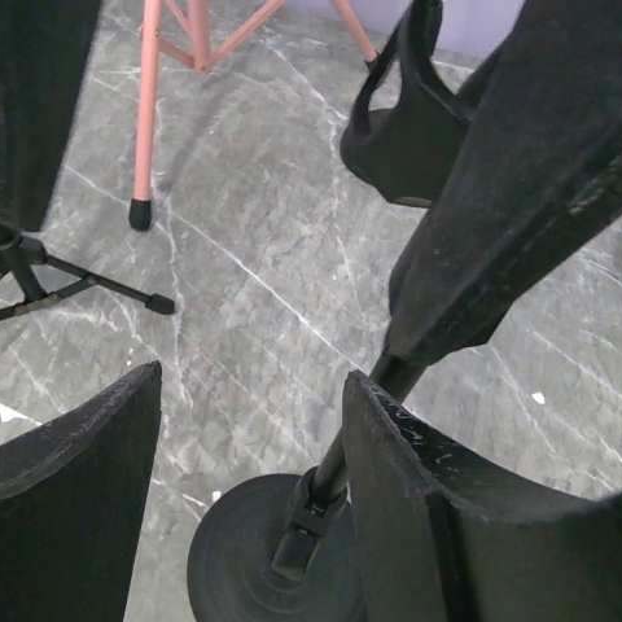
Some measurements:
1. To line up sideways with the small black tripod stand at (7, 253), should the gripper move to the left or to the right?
left
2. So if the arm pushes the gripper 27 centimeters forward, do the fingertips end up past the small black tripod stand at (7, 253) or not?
Yes
